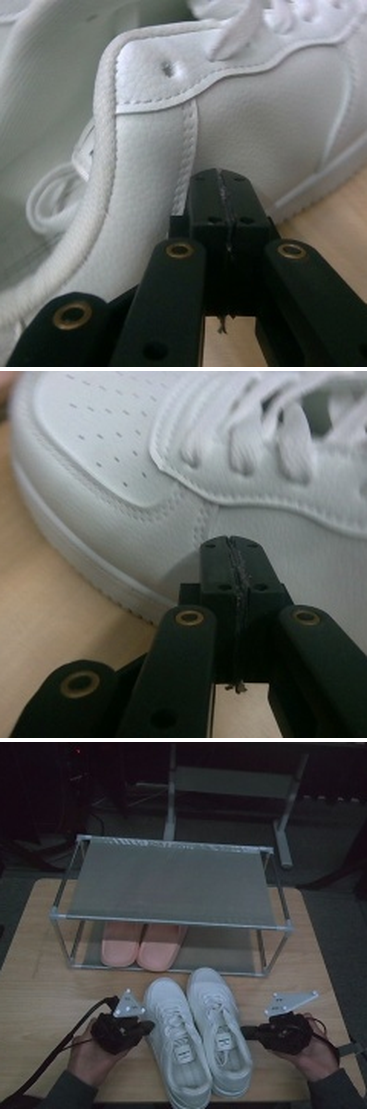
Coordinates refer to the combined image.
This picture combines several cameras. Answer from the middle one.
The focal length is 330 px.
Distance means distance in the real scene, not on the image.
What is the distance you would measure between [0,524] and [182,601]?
11.9 centimetres

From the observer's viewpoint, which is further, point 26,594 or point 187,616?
point 26,594

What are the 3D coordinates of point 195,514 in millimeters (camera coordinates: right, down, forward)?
(4, -15, 123)

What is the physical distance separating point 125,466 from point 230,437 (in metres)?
0.04

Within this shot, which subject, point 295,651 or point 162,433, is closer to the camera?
point 295,651

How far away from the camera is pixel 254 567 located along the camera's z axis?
0.09m

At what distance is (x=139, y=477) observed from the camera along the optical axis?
129 mm

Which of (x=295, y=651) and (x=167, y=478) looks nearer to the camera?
(x=295, y=651)

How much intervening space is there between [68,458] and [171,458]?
3.9 centimetres

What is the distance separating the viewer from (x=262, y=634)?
3.10 inches

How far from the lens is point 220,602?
78mm

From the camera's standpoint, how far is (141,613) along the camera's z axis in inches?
5.47

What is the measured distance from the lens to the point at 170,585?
118 millimetres

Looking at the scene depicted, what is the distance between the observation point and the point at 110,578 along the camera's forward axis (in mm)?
129

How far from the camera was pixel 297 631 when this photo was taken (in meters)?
0.07

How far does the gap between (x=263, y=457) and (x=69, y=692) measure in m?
0.10

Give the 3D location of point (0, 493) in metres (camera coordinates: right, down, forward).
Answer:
(-0.092, -0.030, 0.169)
